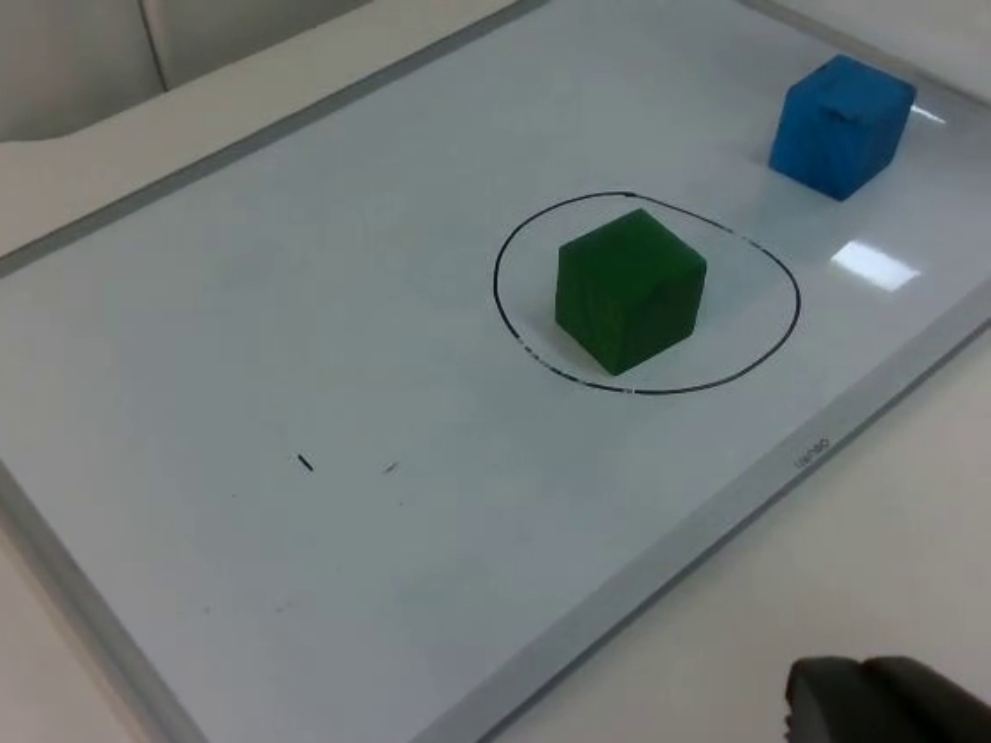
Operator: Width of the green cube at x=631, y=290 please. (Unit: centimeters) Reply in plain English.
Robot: The green cube at x=631, y=290 is approximately 7.6 cm in width.
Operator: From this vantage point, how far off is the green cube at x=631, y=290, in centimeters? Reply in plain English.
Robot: The depth of the green cube at x=631, y=290 is 49.0 cm.
